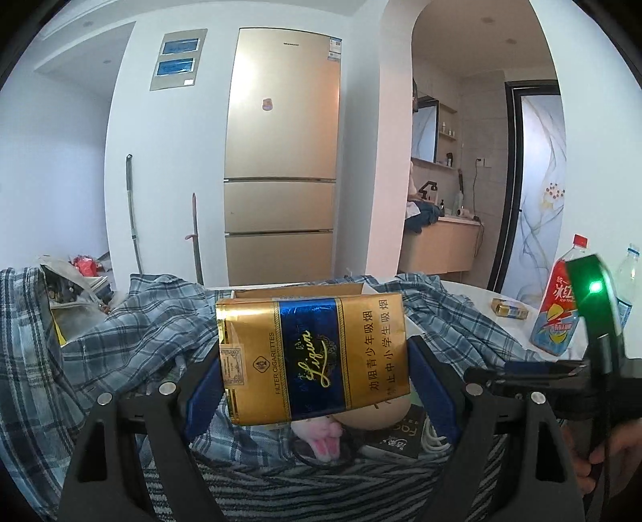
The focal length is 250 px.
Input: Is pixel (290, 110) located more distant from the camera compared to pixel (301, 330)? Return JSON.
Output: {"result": true}
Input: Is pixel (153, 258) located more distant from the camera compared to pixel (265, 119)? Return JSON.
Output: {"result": true}
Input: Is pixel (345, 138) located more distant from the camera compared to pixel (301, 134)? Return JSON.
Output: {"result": true}
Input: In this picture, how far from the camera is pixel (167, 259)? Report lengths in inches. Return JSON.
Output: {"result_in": 56.9}
